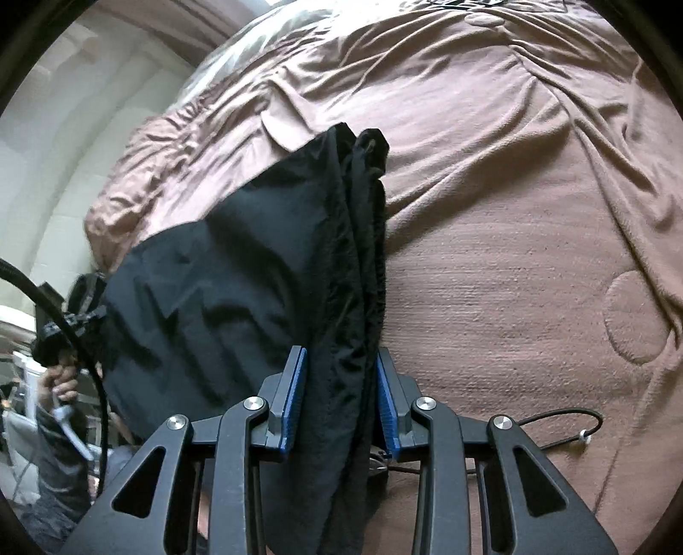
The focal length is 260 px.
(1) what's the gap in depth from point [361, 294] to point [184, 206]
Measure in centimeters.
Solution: 27.5
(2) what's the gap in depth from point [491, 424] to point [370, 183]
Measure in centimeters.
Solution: 6.6
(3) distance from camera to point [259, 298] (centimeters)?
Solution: 14.4
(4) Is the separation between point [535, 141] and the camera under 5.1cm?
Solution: no
